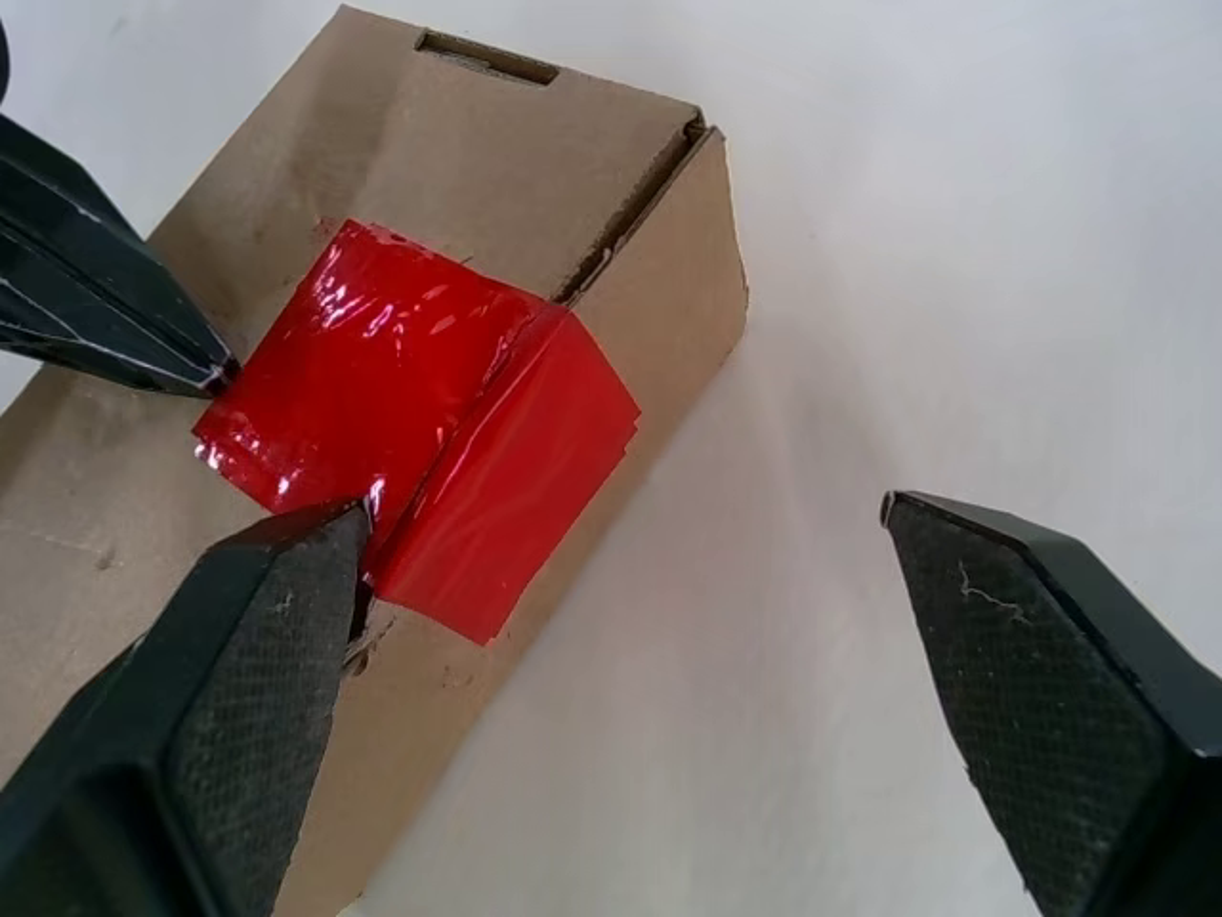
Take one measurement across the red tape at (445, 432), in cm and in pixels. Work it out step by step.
True size ≈ 6.2 cm
Endpoints: (283, 312), (570, 525)
Apparent size = √((570 − 283)² + (525 − 312)²) = 357 px
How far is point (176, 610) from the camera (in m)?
0.066
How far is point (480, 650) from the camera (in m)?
0.140
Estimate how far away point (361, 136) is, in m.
0.142
